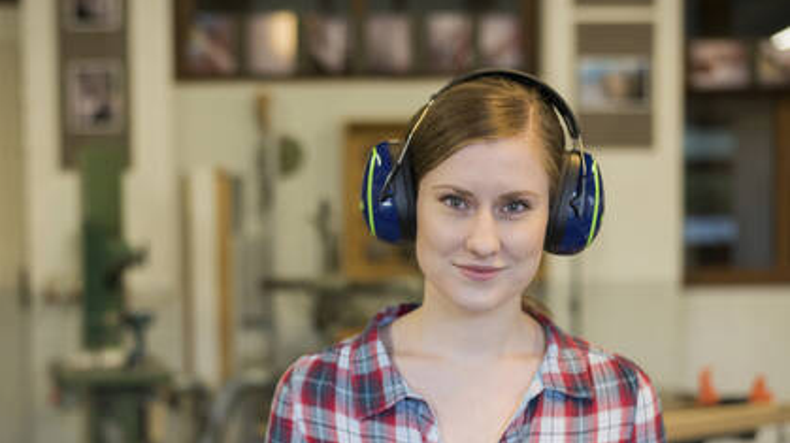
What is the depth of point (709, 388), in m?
2.89
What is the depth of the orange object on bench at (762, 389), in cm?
291.4
